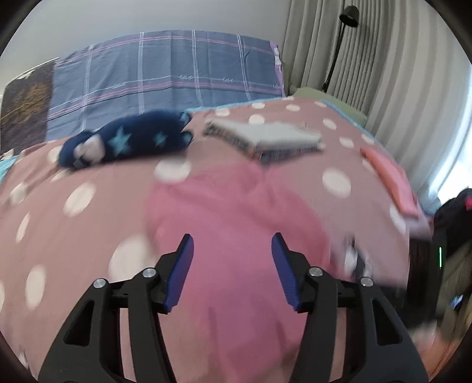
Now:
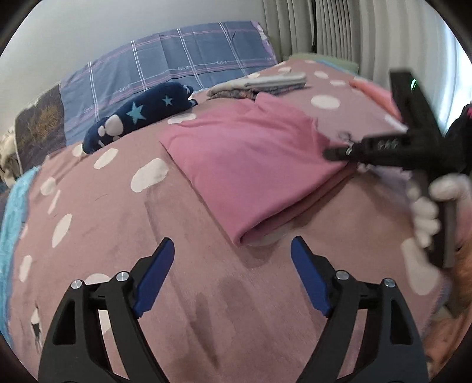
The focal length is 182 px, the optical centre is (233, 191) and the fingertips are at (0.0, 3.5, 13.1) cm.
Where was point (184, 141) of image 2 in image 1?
[171, 232]
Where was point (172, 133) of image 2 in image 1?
[158, 209]
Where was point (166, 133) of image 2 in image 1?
[153, 202]
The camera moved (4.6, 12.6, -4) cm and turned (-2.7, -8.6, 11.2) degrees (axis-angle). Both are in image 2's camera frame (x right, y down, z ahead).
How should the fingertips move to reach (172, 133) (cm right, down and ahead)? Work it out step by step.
In image 1: (158, 209)
Lens distortion: too large to triangulate
Estimated depth ≈ 30.1 cm
Right of the camera ≈ -11.0 cm
Down from the camera ≈ -10.4 cm
From the fingertips = (right, down, depth) - fingertips = (-11.0, -10.4, 30.1) - (0.0, 3.5, 13.1) = (-11.0, -13.9, 17.0) cm
Is that point where the fingertips would close? no
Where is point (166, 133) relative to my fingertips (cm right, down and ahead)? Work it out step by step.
In image 1: (153, 202)
Lens distortion: too large to triangulate
Estimated depth ≈ 31.6 cm
Right of the camera ≈ -12.6 cm
Down from the camera ≈ -11.1 cm
From the fingertips = (right, down, depth) - fingertips = (-12.6, -11.1, 31.6) - (0.0, 3.5, 13.1) = (-12.6, -14.6, 18.5) cm
Is that point where the fingertips would close? no
